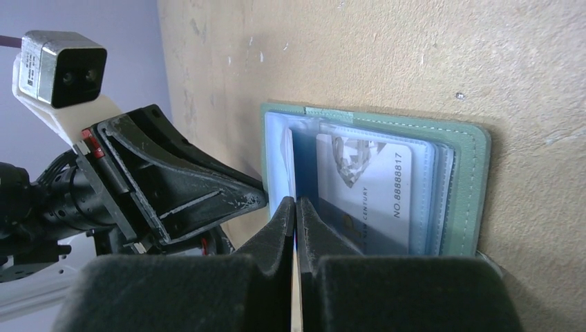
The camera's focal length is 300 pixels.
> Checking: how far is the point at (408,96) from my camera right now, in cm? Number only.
11.2
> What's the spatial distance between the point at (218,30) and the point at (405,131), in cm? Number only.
24.1
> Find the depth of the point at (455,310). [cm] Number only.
3.1
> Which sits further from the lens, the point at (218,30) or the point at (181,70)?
point at (181,70)
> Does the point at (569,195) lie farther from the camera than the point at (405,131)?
no
